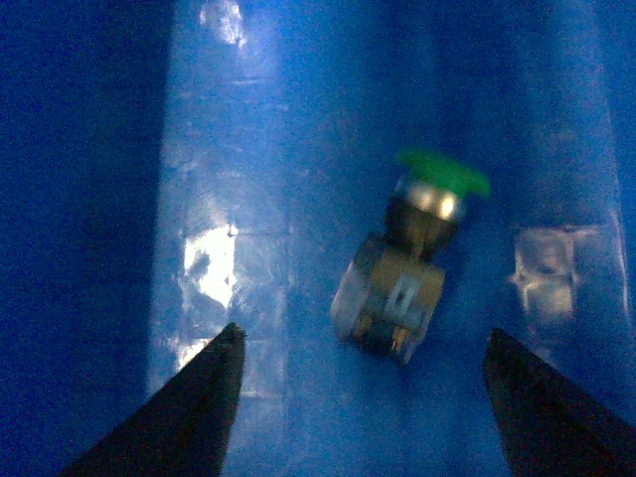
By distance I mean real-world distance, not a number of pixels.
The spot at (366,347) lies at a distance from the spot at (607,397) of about 12.6 centimeters.
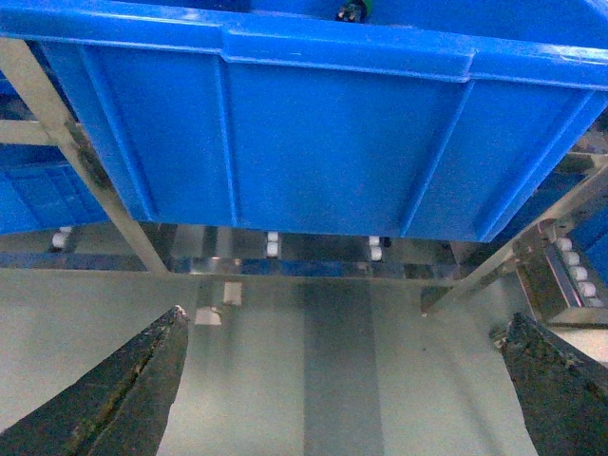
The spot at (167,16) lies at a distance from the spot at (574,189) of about 56.1 centimeters.
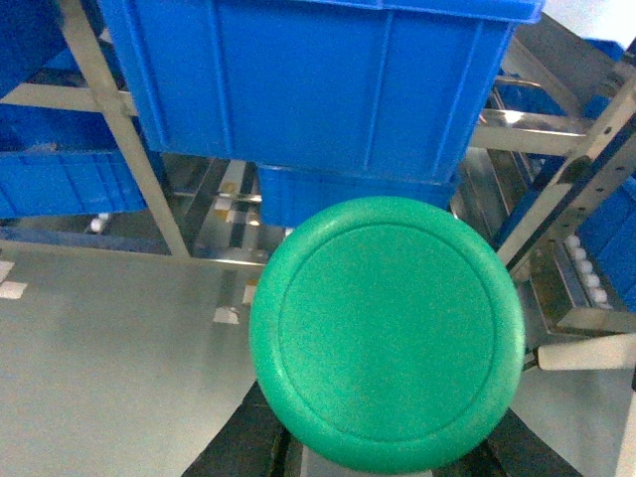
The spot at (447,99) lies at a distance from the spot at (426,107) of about 1.8 centimeters.
